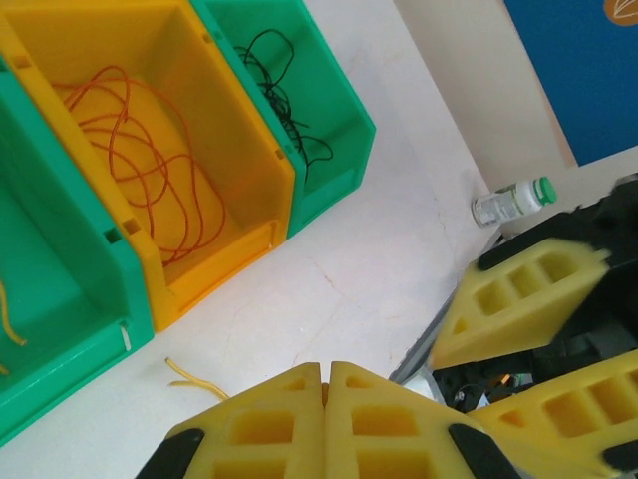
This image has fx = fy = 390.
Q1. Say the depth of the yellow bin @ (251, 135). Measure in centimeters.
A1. That's 26.5 cm.

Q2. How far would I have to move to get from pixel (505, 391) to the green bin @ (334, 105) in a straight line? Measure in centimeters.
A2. Just about 41.1 cm.

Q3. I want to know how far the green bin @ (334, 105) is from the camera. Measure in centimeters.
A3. 35.8 cm or so.

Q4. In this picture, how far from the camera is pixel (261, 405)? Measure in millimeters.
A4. The depth is 71 mm.

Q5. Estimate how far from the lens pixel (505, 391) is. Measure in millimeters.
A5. Its depth is about 495 mm.

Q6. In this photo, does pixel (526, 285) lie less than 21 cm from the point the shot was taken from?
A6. yes

